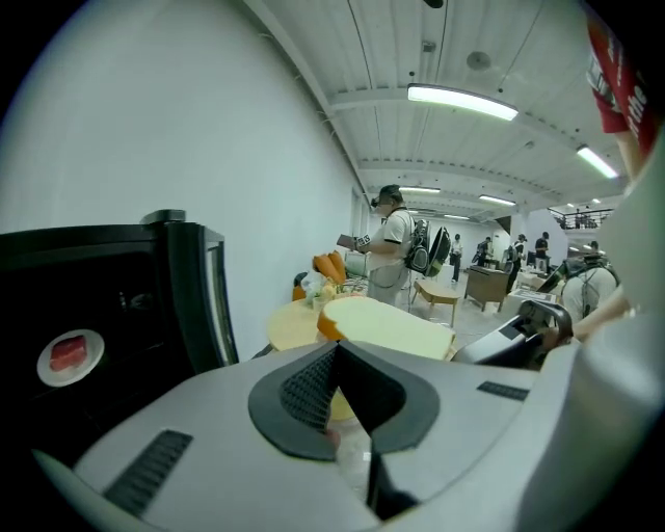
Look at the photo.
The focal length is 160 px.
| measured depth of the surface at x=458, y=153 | 2.1 m. |
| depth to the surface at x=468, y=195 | 3.6 m. |
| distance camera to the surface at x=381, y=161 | 3.1 m. |
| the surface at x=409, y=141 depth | 2.2 m. |
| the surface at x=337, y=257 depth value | 2.4 m. |
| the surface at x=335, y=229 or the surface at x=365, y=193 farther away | The surface at x=365, y=193. |
